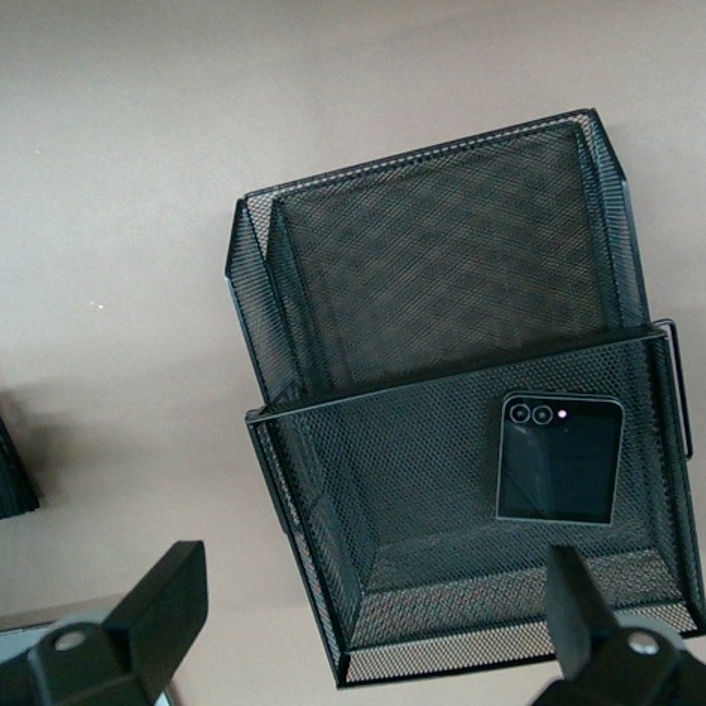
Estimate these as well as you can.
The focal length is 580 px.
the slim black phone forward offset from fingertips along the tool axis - 18.0cm
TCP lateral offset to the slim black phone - 9.5cm to the right
